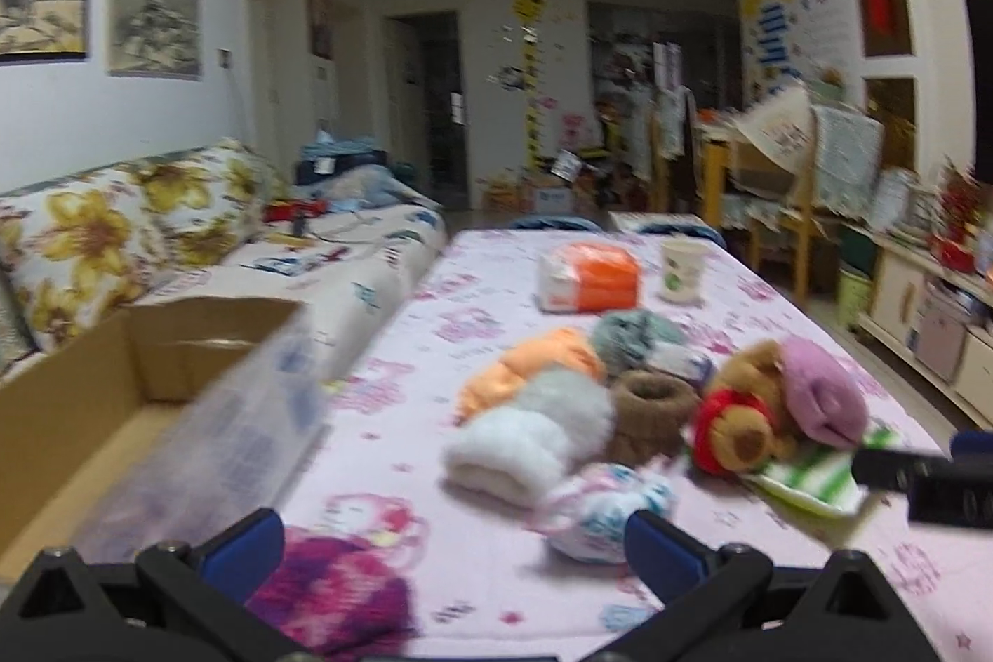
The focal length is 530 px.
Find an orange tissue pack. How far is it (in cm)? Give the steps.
Location: (590, 275)
Edge pixels: (537, 276), (641, 276)
Span in pixels = 641 - 537 = 104 px
Physical span: about 12.1 cm
Distance from the camera = focal length * physical span / span in pixels = 530 * 12.1 / 104 = 61.7 cm
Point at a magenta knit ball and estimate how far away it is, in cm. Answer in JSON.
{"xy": [327, 591], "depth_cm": 19.9}
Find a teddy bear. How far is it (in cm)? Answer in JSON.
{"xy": [737, 422], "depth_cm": 28.9}
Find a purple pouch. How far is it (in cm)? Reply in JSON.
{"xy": [818, 401], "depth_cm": 27.2}
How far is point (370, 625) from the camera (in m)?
0.202
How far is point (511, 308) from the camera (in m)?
0.622
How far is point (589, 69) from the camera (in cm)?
334.8
